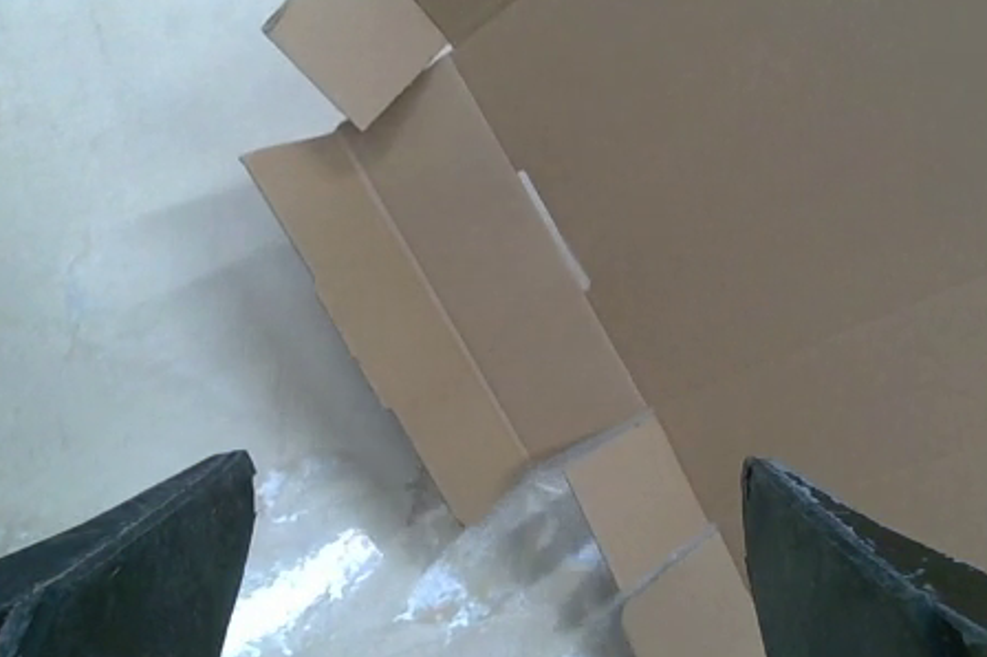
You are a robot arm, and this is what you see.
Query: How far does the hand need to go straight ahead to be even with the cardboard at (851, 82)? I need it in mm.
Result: 178 millimeters
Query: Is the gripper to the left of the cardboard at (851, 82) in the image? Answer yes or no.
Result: yes
